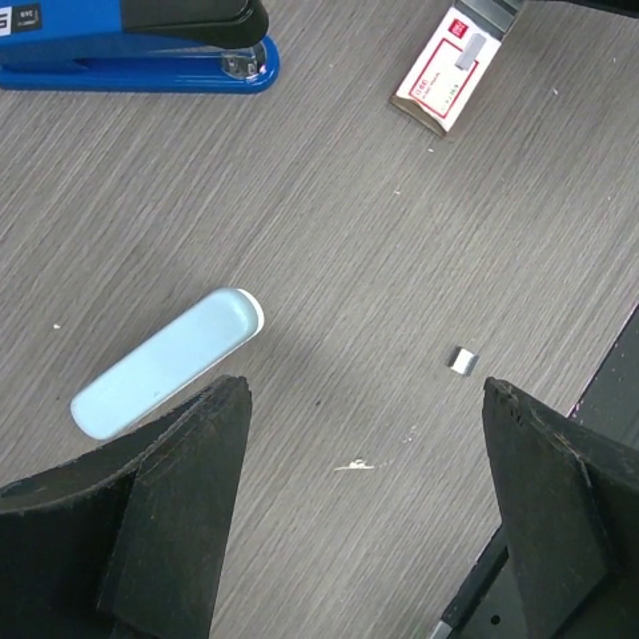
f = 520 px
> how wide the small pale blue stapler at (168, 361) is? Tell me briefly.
Approximately 2.9 cm.
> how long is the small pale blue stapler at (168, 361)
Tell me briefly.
Somewhere around 10.8 cm.
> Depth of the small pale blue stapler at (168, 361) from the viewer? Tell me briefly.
25.1 cm, roughly.
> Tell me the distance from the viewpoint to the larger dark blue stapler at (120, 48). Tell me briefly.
25.9 cm.
